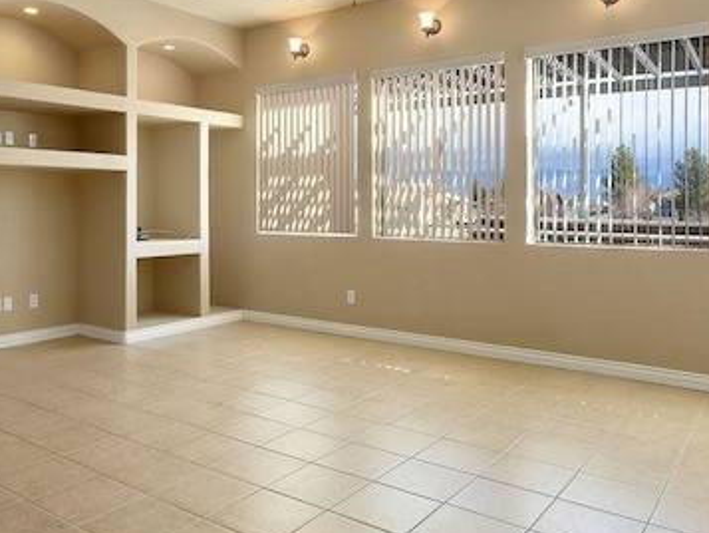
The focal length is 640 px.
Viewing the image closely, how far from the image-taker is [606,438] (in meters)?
3.95

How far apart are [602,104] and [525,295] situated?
1.68 metres

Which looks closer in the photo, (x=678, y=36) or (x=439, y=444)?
(x=439, y=444)

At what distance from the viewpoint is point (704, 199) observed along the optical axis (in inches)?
194

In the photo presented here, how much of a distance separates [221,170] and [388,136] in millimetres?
2219

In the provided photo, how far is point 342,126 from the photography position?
21.8 ft

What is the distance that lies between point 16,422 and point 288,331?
3.30 m

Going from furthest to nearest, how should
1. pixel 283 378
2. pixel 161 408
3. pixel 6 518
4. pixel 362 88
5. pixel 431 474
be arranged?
pixel 362 88 > pixel 283 378 > pixel 161 408 > pixel 431 474 > pixel 6 518

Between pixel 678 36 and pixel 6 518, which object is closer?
pixel 6 518

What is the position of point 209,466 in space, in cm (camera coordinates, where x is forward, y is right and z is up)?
(337, -76, -103)

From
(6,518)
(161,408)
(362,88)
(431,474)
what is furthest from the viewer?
(362,88)

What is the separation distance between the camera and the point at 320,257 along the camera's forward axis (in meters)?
6.81

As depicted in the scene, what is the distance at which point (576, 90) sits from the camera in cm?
537

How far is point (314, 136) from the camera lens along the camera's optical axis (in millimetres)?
6857

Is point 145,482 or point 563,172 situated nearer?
point 145,482

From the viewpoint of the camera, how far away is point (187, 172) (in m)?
6.89

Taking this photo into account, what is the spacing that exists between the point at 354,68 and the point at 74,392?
4.04 metres

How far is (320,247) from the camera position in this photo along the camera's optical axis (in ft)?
22.3

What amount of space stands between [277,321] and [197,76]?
3.16 metres

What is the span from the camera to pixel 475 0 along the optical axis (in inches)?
225

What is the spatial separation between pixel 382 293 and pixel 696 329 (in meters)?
2.68

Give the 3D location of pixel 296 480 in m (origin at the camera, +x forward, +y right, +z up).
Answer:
(3.26, -0.30, -1.05)

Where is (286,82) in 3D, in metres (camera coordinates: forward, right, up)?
(6.92, -0.75, 2.03)
